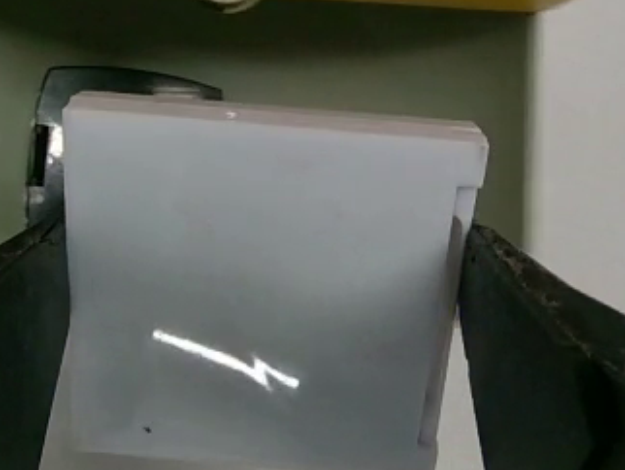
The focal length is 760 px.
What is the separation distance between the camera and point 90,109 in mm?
130

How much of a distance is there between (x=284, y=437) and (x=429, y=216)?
0.176ft

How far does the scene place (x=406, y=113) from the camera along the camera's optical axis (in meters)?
0.272

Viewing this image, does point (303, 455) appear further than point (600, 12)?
No

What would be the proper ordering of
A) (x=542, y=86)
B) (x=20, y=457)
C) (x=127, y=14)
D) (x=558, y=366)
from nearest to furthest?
(x=558, y=366)
(x=20, y=457)
(x=127, y=14)
(x=542, y=86)

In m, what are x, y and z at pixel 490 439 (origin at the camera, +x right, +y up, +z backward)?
(0.029, -0.033, -0.127)

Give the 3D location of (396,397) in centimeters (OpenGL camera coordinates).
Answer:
(1.6, -3.1, -15.1)

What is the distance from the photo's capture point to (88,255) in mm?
140

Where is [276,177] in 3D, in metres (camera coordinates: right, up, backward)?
(-0.006, 0.010, -0.133)

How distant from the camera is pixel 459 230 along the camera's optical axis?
138mm

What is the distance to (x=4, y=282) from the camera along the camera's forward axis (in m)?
0.112

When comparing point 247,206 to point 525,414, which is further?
point 247,206

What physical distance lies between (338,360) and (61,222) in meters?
0.058

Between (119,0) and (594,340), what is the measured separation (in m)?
0.211

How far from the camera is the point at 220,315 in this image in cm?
14.4

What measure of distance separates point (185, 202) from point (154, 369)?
35 mm

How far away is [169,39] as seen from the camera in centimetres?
25.8

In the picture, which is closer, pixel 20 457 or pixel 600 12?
pixel 20 457

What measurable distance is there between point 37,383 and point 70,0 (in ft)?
0.546

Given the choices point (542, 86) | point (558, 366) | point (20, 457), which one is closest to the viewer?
point (558, 366)

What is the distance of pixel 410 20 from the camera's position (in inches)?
10.46

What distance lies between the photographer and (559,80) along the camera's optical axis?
34.1 cm

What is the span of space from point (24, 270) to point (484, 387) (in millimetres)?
76
